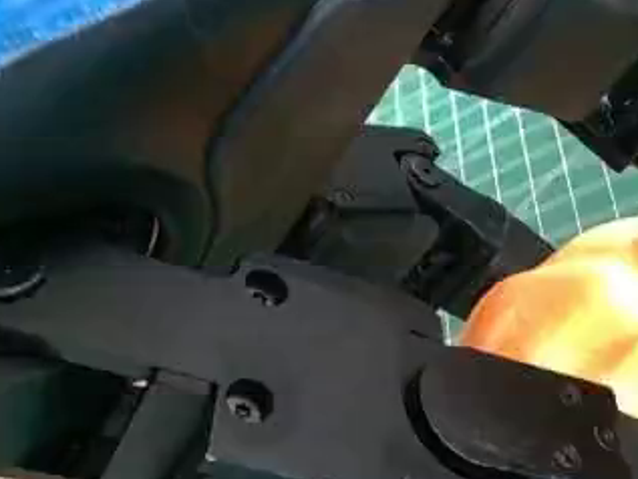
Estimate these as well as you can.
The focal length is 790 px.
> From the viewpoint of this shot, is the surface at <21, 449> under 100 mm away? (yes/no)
Yes.
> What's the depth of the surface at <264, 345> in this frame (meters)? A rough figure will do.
Estimated at 0.07 m.
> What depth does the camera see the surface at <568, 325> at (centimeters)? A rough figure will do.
Close to 11 cm.
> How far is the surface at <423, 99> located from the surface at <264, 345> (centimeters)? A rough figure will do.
They're about 19 cm apart.
